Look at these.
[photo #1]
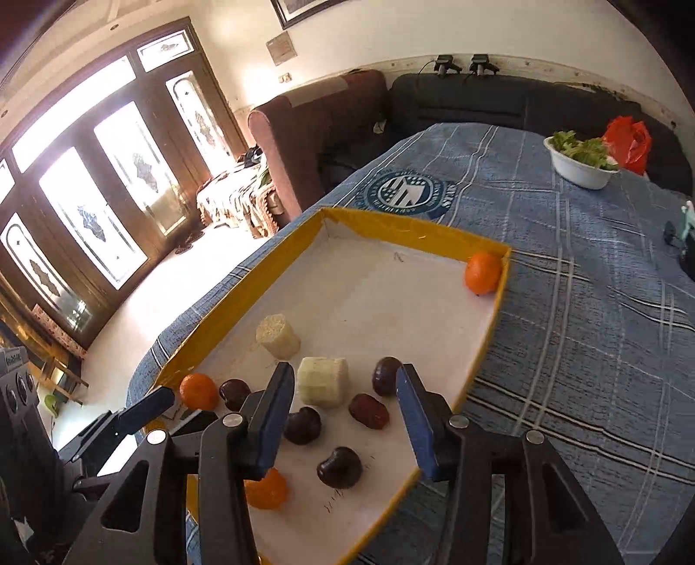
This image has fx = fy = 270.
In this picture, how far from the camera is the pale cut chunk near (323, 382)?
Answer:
Along the camera's viewing axis, the pale cut chunk near (323, 382) is 18.0 cm out.
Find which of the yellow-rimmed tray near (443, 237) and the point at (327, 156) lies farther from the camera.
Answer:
Between the yellow-rimmed tray near (443, 237) and the point at (327, 156), the more distant from the lens is the point at (327, 156).
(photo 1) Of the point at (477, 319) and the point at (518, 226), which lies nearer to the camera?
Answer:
Measured from the camera, the closer of the point at (477, 319) and the point at (518, 226) is the point at (477, 319).
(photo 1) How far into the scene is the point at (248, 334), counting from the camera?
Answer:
The range from the camera to the point at (248, 334) is 26.6 cm.
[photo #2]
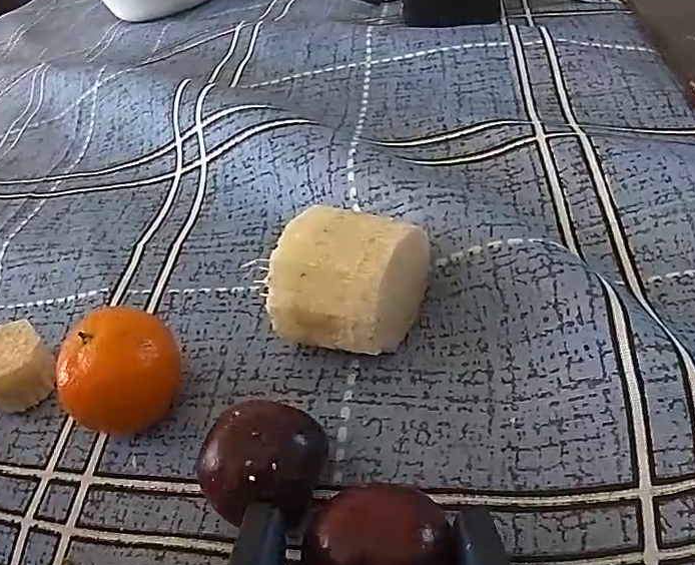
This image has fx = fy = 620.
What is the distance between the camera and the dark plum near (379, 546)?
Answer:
From where the picture was taken, the dark plum near (379, 546) is about 10.4 cm away.
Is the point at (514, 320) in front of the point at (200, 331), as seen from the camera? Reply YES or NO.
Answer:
YES
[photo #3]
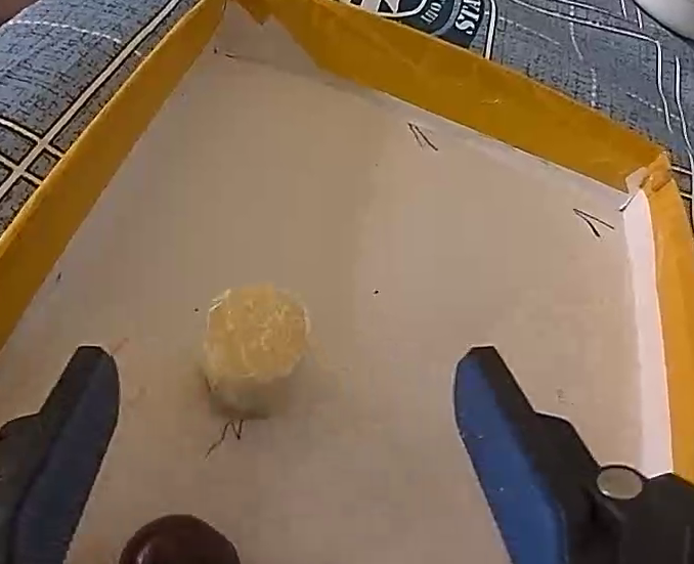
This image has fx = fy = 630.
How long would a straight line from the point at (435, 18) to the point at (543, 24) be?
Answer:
The Euclidean distance from the point at (435, 18) to the point at (543, 24) measures 9.7 cm.
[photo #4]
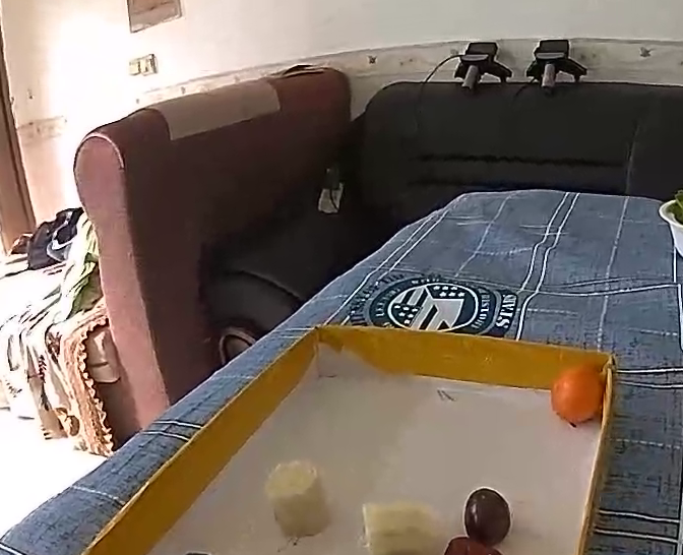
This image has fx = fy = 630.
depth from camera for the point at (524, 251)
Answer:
The point at (524, 251) has a depth from the camera of 67.2 cm.
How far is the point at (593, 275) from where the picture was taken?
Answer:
The point at (593, 275) lies at roughly 58.3 cm from the camera.
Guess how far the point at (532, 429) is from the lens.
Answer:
The range from the camera to the point at (532, 429) is 38.7 cm.
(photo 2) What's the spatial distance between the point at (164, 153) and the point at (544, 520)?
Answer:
The point at (164, 153) and the point at (544, 520) are 21.8 cm apart.
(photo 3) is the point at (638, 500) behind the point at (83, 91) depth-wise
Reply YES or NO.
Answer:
NO
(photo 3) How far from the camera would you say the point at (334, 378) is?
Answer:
The range from the camera to the point at (334, 378) is 20.4 cm.
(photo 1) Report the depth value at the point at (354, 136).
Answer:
The point at (354, 136) is at a depth of 133.8 cm.
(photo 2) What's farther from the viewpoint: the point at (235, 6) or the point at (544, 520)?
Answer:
Of the point at (235, 6) and the point at (544, 520), the one with the larger depth is the point at (235, 6).
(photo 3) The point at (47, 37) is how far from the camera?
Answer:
The camera sees the point at (47, 37) at a depth of 24.5 cm.
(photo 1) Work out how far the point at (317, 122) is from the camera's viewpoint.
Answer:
The point at (317, 122) is at a depth of 116.7 cm.
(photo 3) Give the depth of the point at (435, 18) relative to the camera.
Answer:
The z-distance from the camera to the point at (435, 18) is 35.9 cm.
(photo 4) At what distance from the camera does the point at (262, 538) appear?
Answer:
The distance between the camera and the point at (262, 538) comes out to 33.0 cm.
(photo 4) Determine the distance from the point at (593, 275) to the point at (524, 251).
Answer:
The point at (593, 275) and the point at (524, 251) sit about 10.3 cm from each other.
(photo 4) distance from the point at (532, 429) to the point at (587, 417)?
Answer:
The point at (532, 429) and the point at (587, 417) are 3.8 cm apart.
